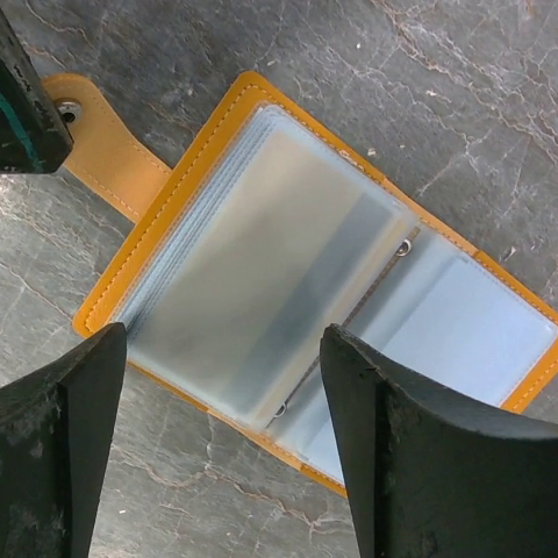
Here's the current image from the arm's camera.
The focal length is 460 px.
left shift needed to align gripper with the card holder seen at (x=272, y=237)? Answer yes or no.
no
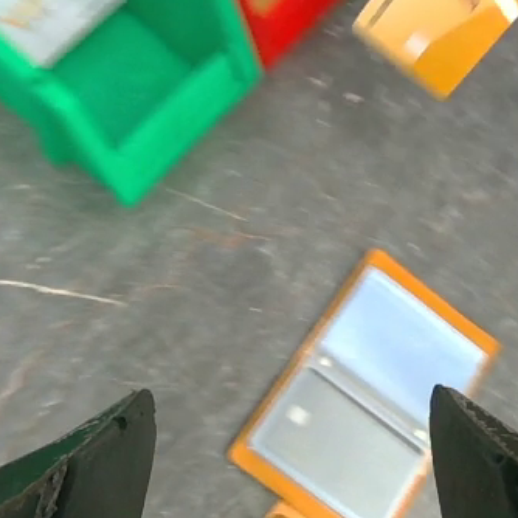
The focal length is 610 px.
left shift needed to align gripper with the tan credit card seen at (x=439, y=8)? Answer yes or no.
no
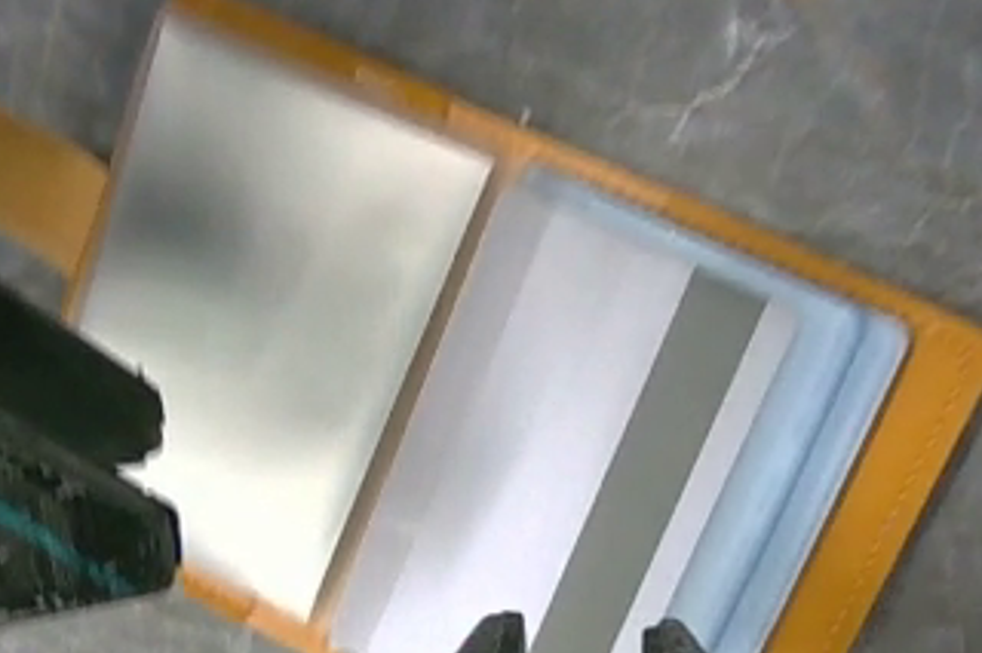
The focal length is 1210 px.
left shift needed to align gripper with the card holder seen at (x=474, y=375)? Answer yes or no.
yes
